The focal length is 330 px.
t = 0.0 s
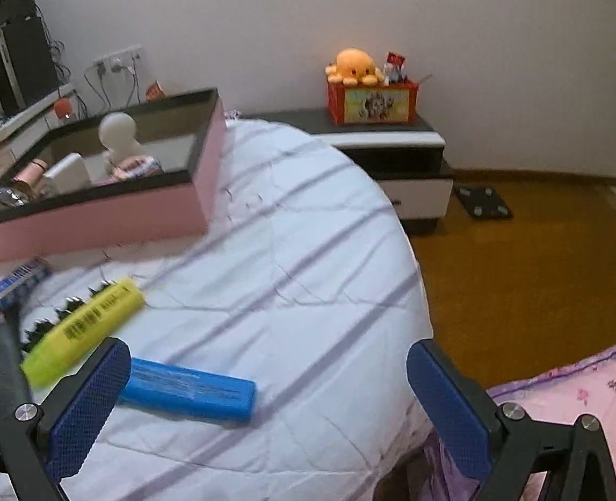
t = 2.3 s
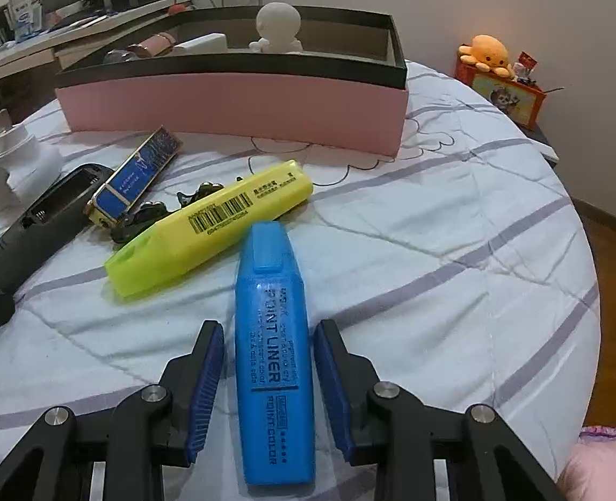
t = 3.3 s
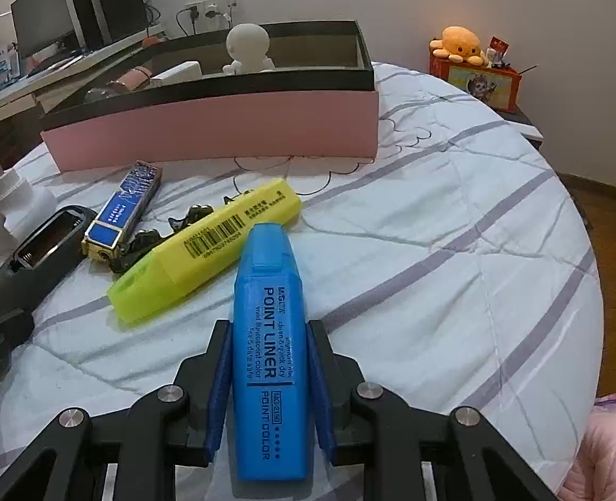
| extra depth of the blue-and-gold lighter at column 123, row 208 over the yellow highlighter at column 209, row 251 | 1.2 inches |
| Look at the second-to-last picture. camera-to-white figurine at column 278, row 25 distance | 10.2 inches |
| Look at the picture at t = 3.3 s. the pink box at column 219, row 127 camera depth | 8.1 inches |
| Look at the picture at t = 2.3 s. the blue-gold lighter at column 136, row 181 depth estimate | 6.4 inches |
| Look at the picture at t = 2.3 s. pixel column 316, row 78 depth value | 6.9 inches |
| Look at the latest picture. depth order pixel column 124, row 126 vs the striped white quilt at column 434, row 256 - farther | Pixel column 124, row 126 |
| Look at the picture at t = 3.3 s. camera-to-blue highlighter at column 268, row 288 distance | 4.6 inches |
